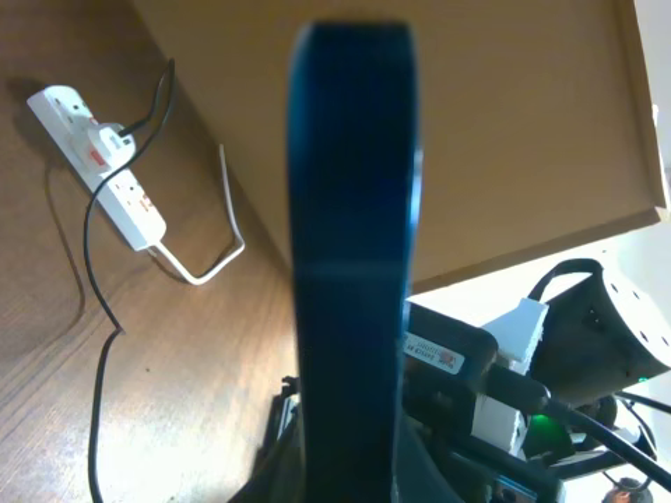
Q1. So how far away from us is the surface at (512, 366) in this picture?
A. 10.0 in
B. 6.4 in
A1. B

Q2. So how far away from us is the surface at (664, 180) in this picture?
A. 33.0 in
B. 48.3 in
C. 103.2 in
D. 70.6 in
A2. A

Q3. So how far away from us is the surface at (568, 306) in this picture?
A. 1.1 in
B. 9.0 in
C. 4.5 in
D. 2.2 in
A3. B

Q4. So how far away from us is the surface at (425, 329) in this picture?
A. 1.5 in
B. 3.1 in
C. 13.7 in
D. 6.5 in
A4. D

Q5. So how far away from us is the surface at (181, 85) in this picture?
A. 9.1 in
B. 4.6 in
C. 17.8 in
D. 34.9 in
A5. D

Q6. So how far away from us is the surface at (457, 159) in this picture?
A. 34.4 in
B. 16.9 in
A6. A

